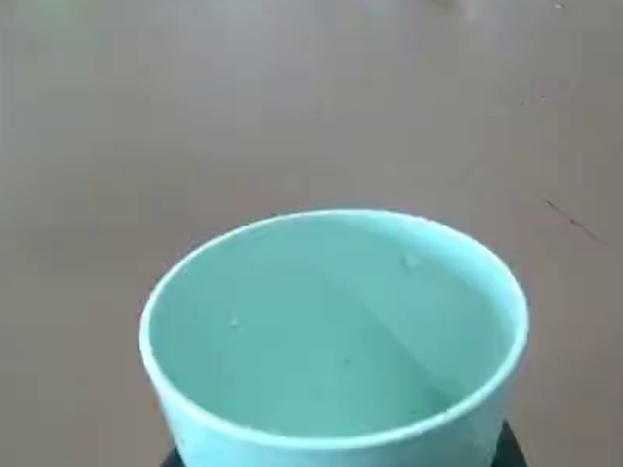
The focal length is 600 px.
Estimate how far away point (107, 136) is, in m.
0.340
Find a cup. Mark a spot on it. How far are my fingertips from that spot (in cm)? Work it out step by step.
Where the fingertips would meet: at (354, 438), depth: about 15.6 cm
Cup: at (331, 353), depth: about 15.1 cm
Forward = object depth - fingertip depth = 15.1 - 15.6 = -0.5 cm
Right of the fingertips: about -0.5 cm
Down from the fingertips: about -2.3 cm
Total distance = sqrt(forward^2 + right^2 + down^2) = sqrt((-0.5)^2 + (-0.5)^2 + (-2.3)^2) = 2.4 cm
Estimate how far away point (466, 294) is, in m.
0.129
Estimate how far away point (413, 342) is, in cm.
14.6
